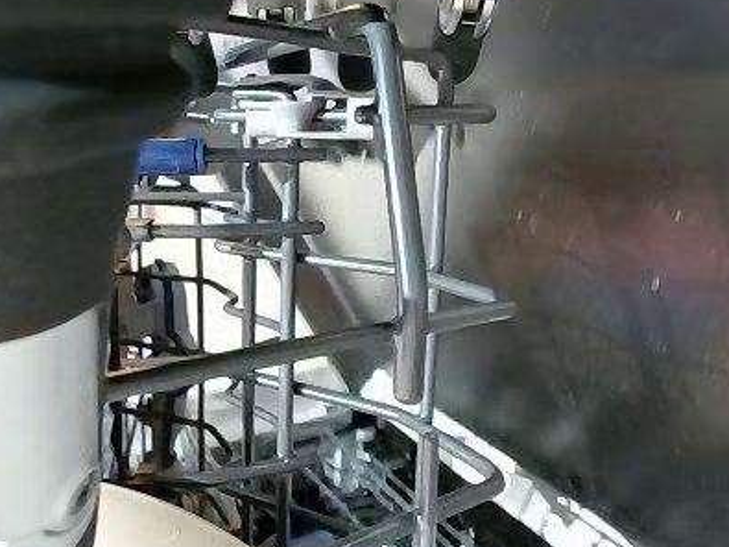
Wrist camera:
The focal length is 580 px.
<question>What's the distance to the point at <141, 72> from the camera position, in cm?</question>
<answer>Approx. 6.0 centimeters</answer>
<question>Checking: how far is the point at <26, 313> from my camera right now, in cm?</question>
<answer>Approx. 6.7 centimeters</answer>
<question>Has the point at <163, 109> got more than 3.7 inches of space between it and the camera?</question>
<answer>No</answer>
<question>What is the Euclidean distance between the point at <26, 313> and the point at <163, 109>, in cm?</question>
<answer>Approx. 3.0 centimeters</answer>
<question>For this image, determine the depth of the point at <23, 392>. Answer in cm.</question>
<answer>Approx. 7.2 centimeters</answer>
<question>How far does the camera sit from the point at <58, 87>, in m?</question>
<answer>Approx. 0.053 meters</answer>
